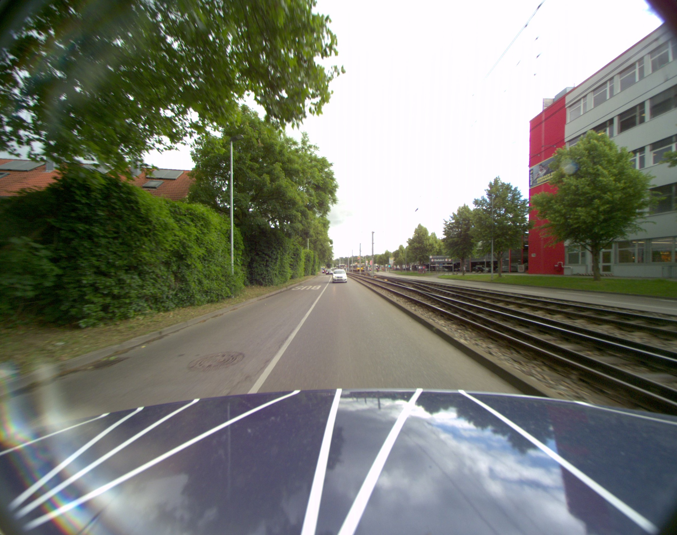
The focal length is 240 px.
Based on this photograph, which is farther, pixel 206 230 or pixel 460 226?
pixel 460 226

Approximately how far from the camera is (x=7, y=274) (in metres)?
4.80

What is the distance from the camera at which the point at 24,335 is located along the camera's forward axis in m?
5.48

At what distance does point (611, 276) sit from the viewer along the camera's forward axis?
2386 centimetres

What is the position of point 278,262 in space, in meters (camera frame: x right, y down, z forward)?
(-5.10, -0.59, 19.77)

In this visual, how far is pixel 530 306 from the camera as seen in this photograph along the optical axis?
9771 millimetres

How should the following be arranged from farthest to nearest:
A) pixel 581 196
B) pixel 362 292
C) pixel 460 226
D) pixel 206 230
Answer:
pixel 460 226
pixel 581 196
pixel 362 292
pixel 206 230

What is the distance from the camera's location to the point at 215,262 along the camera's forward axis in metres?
10.3

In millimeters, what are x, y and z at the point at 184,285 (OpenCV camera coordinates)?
(-5445, 554, 8300)

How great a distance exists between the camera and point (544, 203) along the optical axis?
20555mm

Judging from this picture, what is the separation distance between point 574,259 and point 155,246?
39962 millimetres

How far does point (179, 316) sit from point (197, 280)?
1.56 meters

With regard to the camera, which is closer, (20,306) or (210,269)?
(20,306)

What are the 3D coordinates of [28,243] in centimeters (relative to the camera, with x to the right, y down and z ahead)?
(-717, -61, 547)

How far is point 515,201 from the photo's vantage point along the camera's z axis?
29.9 m

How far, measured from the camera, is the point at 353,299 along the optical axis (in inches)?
479

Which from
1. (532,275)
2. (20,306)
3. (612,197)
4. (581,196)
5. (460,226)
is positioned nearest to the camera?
(20,306)

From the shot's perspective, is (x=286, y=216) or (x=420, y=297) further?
(x=286, y=216)

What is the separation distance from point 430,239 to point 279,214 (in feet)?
163

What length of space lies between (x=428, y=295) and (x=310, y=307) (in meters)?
6.29

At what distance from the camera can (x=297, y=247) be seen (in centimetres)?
3002

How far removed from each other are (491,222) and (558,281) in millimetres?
9908

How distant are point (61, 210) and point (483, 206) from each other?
37128 mm
